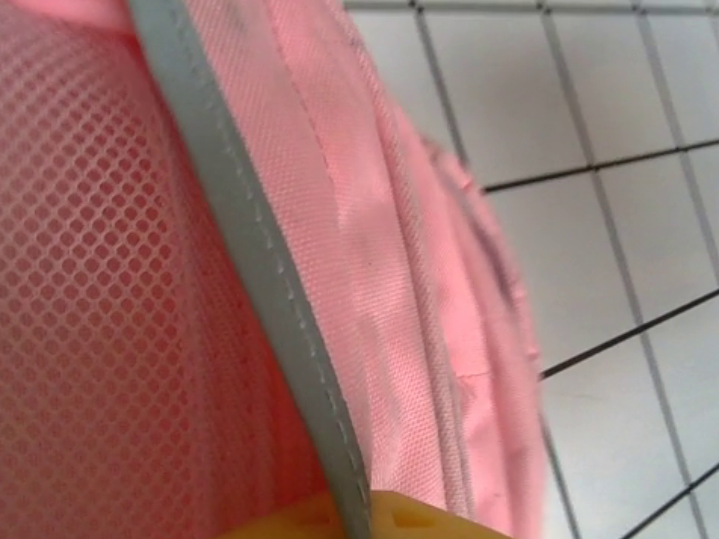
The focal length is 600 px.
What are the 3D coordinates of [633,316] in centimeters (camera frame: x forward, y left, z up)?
(35.5, -16.3, -2.8)

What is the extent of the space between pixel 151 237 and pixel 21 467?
0.038 m

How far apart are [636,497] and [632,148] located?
0.699 feet

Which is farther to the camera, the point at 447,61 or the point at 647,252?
the point at 647,252

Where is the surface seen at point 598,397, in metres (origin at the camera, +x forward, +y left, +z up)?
(0.326, -0.132, -0.071)

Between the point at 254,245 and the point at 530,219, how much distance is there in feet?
0.919

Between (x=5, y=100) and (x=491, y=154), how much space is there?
26.7 cm

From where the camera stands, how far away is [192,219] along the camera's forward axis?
0.294 feet

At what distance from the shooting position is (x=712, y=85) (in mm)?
453

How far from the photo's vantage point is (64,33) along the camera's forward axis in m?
0.089

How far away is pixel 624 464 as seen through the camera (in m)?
0.326

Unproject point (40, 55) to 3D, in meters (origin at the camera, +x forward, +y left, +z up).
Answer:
(0.087, 0.046, 0.031)

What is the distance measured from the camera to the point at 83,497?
0.087m

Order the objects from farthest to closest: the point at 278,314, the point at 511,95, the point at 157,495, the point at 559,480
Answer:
the point at 511,95
the point at 559,480
the point at 157,495
the point at 278,314

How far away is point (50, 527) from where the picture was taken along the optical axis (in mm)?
84

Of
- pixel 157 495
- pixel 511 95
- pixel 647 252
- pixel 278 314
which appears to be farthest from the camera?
pixel 647 252

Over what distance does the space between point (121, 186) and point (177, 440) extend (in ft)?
0.131

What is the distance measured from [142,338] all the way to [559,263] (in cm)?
28.0

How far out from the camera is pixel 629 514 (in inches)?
12.62

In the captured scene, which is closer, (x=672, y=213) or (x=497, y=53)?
(x=497, y=53)

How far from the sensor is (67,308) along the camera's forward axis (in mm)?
86

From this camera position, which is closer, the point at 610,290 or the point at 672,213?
the point at 610,290

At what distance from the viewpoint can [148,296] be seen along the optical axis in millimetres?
90
